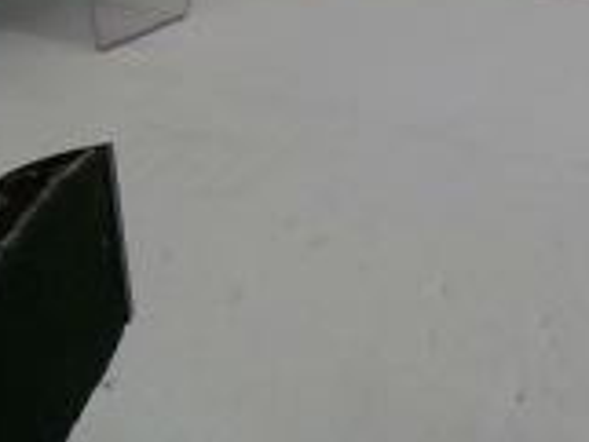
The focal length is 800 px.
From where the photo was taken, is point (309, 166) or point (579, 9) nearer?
point (309, 166)

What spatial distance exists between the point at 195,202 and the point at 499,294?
10.6 centimetres

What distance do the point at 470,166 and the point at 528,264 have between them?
59 mm

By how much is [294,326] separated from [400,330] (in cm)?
2.8

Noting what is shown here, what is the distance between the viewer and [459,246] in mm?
233

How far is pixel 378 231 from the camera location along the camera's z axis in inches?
9.58

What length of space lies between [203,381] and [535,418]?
78 millimetres

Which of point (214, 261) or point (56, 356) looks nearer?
point (56, 356)

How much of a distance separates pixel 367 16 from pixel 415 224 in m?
0.205

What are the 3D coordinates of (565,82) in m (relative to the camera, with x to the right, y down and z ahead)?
(0.116, -0.059, 0.326)

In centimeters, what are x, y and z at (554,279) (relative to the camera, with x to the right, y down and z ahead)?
(7.2, 1.6, 21.6)

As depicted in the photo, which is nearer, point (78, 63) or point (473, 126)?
point (473, 126)

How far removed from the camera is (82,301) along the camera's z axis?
0.296 feet

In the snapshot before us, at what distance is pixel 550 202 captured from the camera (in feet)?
0.812

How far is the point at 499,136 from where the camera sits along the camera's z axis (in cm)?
28.9

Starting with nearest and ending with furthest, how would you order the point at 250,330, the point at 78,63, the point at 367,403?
the point at 367,403 → the point at 250,330 → the point at 78,63

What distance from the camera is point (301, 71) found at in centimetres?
36.0

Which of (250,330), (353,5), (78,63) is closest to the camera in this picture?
(250,330)

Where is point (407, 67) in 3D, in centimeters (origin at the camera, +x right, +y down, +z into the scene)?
(5.2, -7.0, 35.3)

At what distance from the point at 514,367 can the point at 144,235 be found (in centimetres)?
12.1

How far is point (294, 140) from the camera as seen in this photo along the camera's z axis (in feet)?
0.988

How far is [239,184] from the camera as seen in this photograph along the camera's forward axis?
10.86 inches

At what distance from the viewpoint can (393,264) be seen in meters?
0.228
